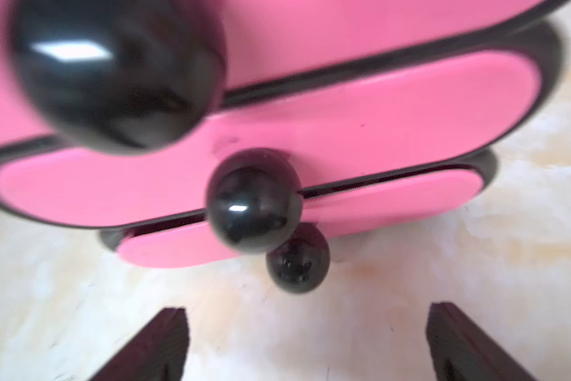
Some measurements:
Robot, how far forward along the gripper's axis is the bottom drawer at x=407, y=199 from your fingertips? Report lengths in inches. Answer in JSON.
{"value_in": 2.0}
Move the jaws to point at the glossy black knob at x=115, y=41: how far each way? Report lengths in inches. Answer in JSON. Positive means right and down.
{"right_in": -1.2, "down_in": -3.2}
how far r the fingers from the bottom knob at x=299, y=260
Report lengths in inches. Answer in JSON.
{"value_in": 1.5}
